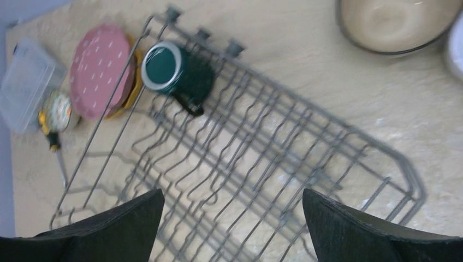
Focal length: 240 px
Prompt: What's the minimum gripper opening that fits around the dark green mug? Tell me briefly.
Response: About 72 mm, judging by the image.

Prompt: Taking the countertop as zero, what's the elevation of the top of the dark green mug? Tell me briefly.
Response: It reaches 100 mm.

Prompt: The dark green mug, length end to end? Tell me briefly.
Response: Best guess, 115 mm.

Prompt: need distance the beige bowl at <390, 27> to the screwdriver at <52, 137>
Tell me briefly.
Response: Approximately 712 mm.

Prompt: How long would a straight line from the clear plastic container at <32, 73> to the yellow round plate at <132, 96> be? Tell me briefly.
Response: 313 mm

